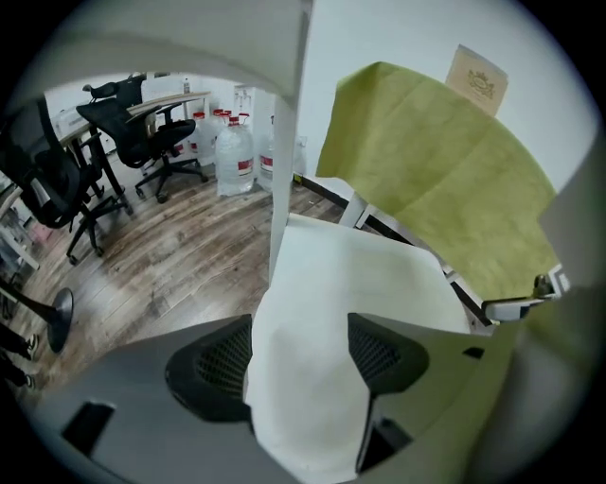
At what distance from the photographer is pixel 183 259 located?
0.624 m

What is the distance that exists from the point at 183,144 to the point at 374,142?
181.9 centimetres

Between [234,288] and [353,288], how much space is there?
0.576 meters

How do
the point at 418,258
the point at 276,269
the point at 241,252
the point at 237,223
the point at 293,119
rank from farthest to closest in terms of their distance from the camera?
the point at 237,223 → the point at 241,252 → the point at 418,258 → the point at 276,269 → the point at 293,119

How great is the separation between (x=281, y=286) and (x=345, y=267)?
0.103 meters

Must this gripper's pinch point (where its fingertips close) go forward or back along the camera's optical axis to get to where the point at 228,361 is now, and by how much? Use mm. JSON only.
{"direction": "back", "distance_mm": 48}

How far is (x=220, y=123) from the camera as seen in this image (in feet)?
3.801

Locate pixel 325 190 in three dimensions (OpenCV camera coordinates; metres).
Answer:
(0.193, -0.455, 1.180)

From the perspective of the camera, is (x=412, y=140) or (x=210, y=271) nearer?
(x=412, y=140)

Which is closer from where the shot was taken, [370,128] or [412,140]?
[412,140]

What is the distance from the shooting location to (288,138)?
0.472ft

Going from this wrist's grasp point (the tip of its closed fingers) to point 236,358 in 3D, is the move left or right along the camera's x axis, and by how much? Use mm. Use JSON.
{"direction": "left", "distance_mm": 48}

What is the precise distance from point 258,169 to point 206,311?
1.068m

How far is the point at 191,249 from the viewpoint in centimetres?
67.2

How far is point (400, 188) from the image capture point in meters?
0.282

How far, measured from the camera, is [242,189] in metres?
1.032

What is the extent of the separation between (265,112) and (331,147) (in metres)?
1.010

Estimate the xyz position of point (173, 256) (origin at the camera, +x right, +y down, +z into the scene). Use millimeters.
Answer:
(-697, 73, 620)

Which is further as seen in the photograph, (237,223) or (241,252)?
(237,223)

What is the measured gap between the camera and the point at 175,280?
0.551 meters

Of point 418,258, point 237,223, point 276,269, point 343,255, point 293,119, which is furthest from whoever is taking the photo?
point 237,223

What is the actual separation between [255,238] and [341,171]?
0.603m

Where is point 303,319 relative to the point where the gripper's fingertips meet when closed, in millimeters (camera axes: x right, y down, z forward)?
(-7, 34, 44)

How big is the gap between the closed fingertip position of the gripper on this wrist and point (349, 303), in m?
0.090

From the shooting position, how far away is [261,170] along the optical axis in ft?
3.495

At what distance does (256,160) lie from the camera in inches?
40.97

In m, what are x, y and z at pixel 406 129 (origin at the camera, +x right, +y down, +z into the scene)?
(0.210, -0.232, 0.205)
